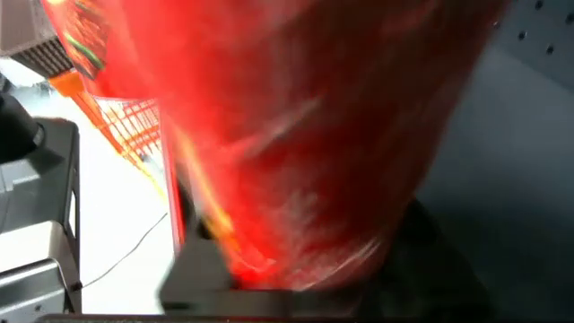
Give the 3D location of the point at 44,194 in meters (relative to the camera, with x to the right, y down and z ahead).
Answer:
(-0.311, 0.043, 0.376)

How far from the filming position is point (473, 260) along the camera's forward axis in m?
0.175

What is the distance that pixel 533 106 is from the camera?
0.235 m

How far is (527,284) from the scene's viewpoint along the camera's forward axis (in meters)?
0.163

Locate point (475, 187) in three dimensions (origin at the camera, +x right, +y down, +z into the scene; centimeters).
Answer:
(13.3, 1.8, 20.3)

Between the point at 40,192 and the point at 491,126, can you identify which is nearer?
the point at 491,126

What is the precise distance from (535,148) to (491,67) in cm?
9.8

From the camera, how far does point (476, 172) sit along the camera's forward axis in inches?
8.24

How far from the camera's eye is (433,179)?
21.2 centimetres

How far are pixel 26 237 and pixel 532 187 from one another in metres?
0.479

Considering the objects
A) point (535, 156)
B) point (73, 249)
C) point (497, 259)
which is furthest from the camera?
point (73, 249)

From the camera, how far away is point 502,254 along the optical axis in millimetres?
174

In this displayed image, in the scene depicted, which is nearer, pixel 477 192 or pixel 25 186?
pixel 477 192

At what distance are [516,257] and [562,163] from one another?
8.4 cm

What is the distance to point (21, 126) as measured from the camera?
0.384 meters

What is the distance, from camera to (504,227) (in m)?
0.184

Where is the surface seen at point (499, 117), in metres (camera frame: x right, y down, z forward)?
(0.173, -0.035, 0.234)

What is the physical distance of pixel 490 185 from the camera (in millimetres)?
202

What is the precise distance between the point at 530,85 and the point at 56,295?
503 millimetres

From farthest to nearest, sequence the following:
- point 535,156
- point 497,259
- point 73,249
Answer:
point 73,249
point 535,156
point 497,259

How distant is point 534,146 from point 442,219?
0.095 metres

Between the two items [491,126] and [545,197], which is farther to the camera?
[491,126]

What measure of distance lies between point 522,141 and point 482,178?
49 mm
